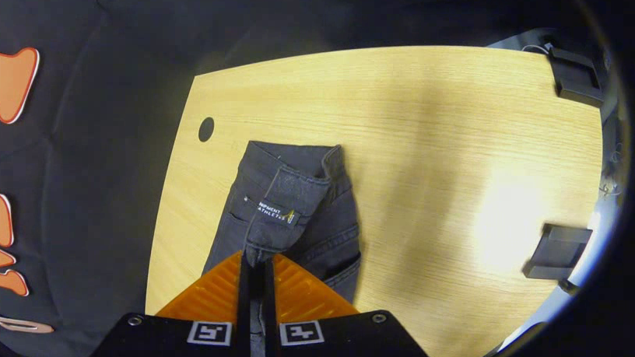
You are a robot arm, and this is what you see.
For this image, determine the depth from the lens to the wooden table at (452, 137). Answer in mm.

240 mm.

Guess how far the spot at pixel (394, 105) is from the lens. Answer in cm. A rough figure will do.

28 cm.

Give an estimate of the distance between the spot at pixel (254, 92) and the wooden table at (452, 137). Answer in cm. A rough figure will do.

34 cm.

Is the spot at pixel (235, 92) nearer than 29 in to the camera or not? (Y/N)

Y.

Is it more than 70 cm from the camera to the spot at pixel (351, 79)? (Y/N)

N.

